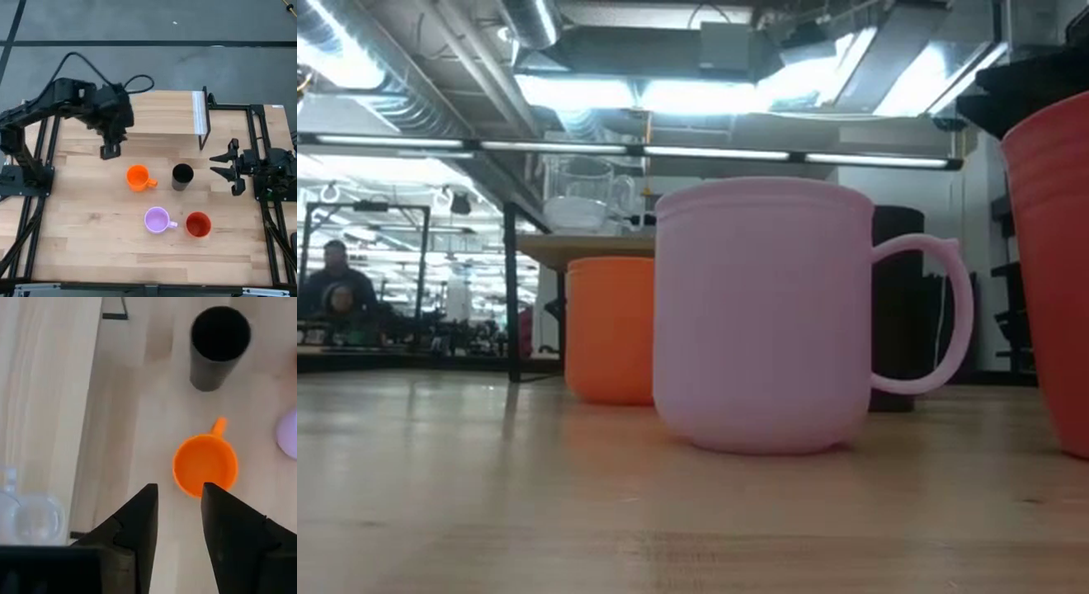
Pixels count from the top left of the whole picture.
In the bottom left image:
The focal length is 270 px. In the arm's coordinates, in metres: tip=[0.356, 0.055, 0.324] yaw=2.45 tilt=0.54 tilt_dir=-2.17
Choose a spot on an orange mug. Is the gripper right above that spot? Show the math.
Orange mug: pixel (206, 464)
Going straight down, the gripper lands at: (173, 497)
Error right in the picture: about 0.050 m
Error up in the picture: about 0.049 m
Picture right, in the arm's axes = (cos(yaw), sin(yaw)) = (cos(2.45), sin(2.45)) = (-0.770, 0.638)
Picture up, in the arm's axes = (-sin(yaw), cos(yaw)) = (-0.638, -0.770)
Move = error right * picture right + error up * picture up = 0.050 * (-0.770, 0.638) + 0.049 * (-0.638, -0.770) = (-0.070, -0.006) m
New position = tip + move = (0.356, 0.055) + (-0.070, -0.006) = (0.286, 0.049) m
Distance to move = sqrt((-0.070)^2 + (-0.006)^2) = 0.070 m
Lined up (within 0.02 m)? 0.070 >= 0.02, so no
